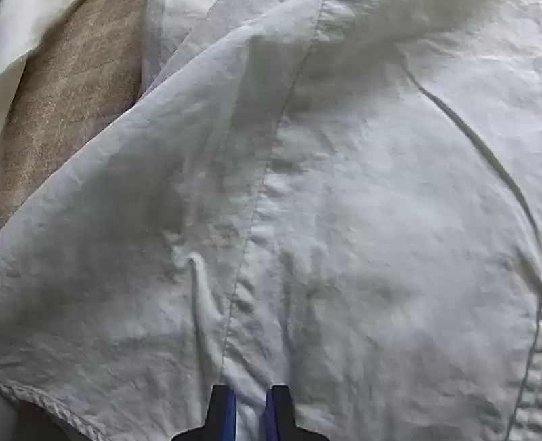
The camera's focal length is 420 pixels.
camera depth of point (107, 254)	12.5 centimetres.
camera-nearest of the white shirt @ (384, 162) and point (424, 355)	Point (424, 355).
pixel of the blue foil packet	No blue foil packet in this image.
